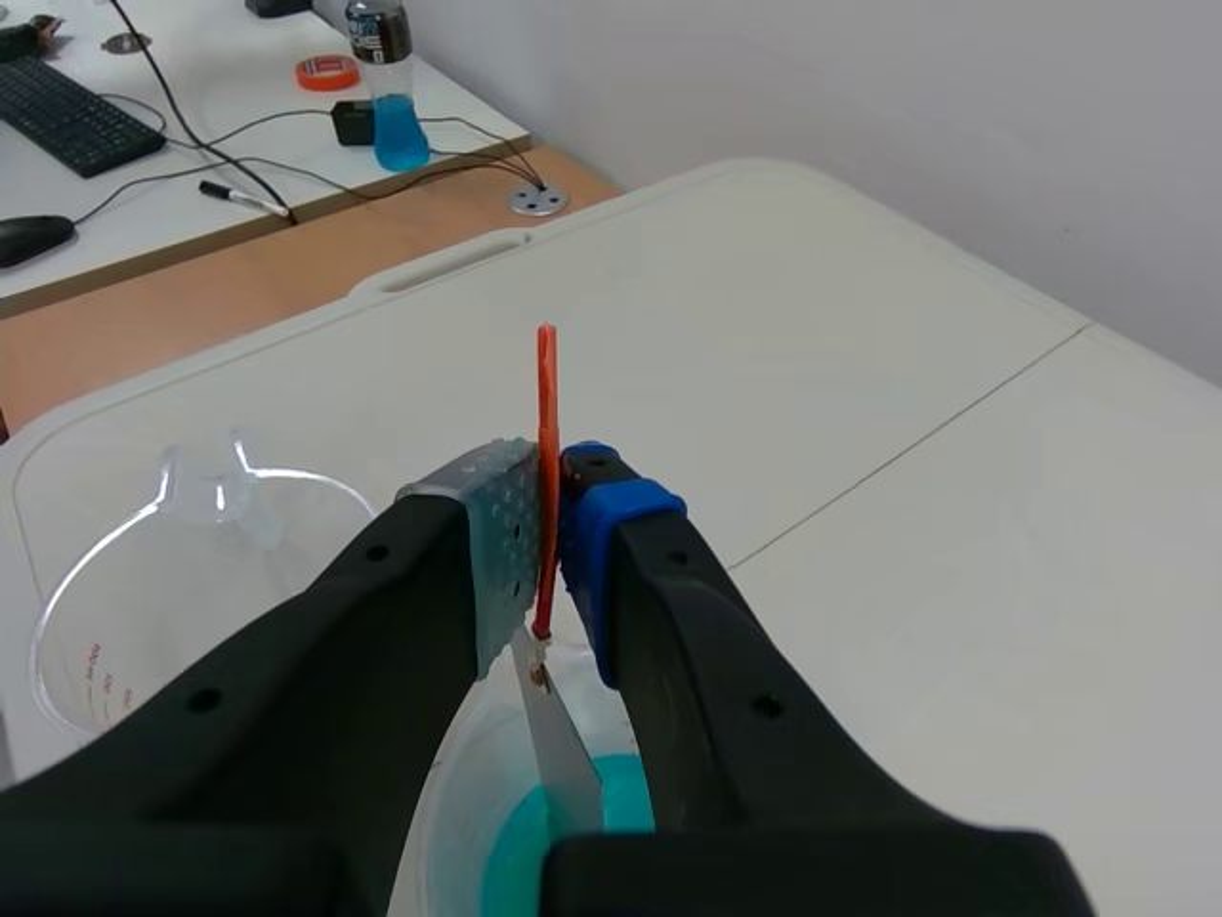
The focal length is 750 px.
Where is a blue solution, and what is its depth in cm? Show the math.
Position in the image: (401, 144)
Endpoints: (401, 96), (401, 170)
Apparent span = 170 - 96 = 74 px
Actual span ≈ 8.6 cm
Distance = focal length * actual span / apparent span = 750 * 8.6 / 74 = 87.2 cm
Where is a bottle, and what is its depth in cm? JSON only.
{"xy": [379, 33], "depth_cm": 81.9}
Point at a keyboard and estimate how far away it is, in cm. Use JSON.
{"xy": [48, 106], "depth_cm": 100.0}
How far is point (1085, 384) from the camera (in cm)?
40.8
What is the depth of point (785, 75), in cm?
67.4
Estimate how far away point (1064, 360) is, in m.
0.421
